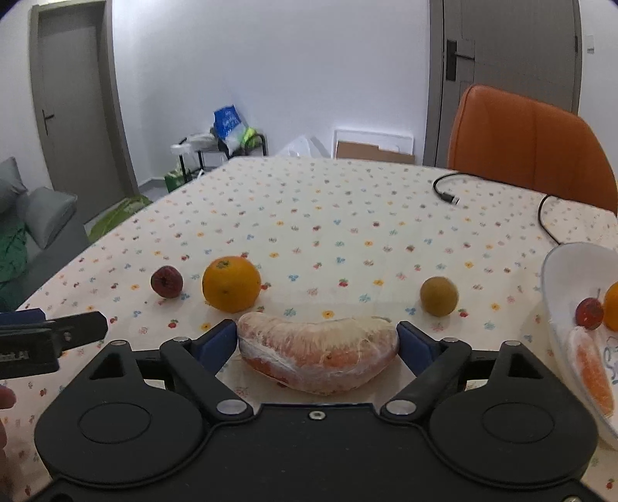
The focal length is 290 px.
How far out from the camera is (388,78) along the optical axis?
4.298ft

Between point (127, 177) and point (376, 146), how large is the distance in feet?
7.140

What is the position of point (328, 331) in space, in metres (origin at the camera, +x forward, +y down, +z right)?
(0.114, 0.031, 0.004)

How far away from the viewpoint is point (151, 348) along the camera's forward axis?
0.160 metres

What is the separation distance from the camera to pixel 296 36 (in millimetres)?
1315

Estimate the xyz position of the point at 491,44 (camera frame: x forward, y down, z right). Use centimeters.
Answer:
(96.5, -107.0, 88.2)

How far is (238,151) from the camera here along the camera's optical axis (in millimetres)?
1707

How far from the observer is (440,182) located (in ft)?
1.206

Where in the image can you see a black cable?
[447, 197]

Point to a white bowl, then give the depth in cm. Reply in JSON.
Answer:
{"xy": [556, 278], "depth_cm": 15.5}

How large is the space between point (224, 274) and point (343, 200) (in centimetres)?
18.5

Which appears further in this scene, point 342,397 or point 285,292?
point 285,292

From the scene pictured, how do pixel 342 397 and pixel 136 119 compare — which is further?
pixel 136 119

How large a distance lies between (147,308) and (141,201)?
8.207 ft

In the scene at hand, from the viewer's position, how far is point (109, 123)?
6.127 feet

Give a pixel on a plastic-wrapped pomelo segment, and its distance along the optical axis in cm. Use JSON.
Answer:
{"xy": [319, 357], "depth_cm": 10.6}

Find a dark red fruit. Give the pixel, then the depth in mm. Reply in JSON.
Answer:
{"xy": [167, 282], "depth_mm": 190}

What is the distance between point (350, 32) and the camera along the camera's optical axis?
121.6cm

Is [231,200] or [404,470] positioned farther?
[231,200]

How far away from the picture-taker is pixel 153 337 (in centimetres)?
16.8

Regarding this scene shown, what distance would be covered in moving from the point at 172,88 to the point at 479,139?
7.319 ft

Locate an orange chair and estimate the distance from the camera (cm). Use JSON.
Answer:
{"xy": [529, 143], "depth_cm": 45.5}

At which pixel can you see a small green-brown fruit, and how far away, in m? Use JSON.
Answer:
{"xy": [439, 296], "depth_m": 0.171}
